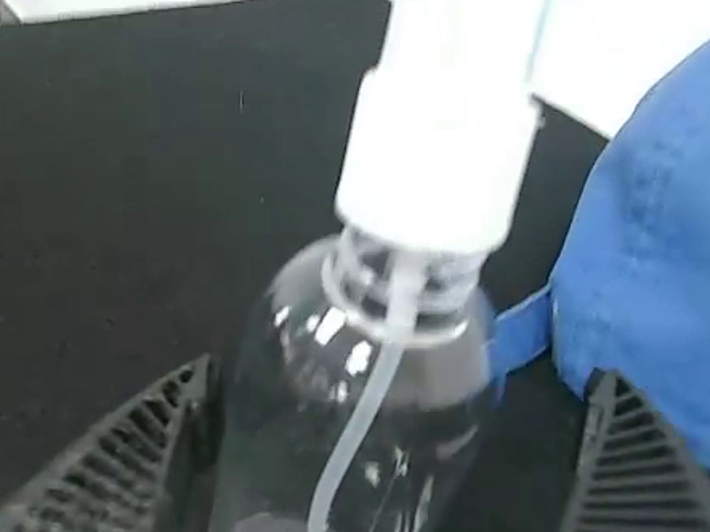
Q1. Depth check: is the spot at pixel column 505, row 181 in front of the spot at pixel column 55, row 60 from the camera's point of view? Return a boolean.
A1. True

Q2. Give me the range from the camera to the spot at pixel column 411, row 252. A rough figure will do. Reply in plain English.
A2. Seen from the camera, the spot at pixel column 411, row 252 lies at a depth of 10 centimeters.

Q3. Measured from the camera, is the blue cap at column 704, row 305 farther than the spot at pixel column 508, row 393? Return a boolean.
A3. False

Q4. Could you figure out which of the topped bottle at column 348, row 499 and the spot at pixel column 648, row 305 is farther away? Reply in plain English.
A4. Comparing the spot at pixel column 648, row 305 and the topped bottle at column 348, row 499, the more distant object is the spot at pixel column 648, row 305.

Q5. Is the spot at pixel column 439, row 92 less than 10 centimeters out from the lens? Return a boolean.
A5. True

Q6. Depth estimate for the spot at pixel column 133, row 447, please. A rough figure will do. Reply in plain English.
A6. The depth of the spot at pixel column 133, row 447 is 10 centimeters.

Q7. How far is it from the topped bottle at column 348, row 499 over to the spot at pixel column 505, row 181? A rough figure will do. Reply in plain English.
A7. The real-world distance between the topped bottle at column 348, row 499 and the spot at pixel column 505, row 181 is approximately 6 centimeters.

